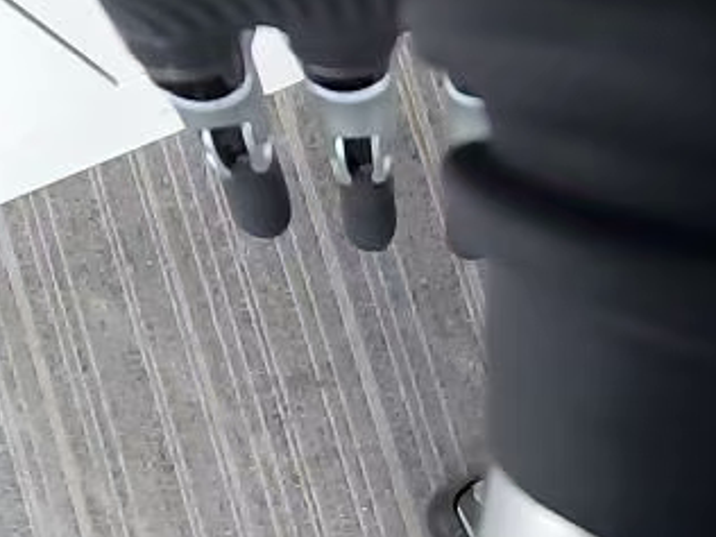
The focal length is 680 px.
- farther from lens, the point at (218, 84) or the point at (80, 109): The point at (80, 109).
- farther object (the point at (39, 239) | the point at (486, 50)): The point at (39, 239).
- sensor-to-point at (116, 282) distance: 743 mm.
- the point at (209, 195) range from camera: 727 mm.
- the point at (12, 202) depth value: 787 mm.
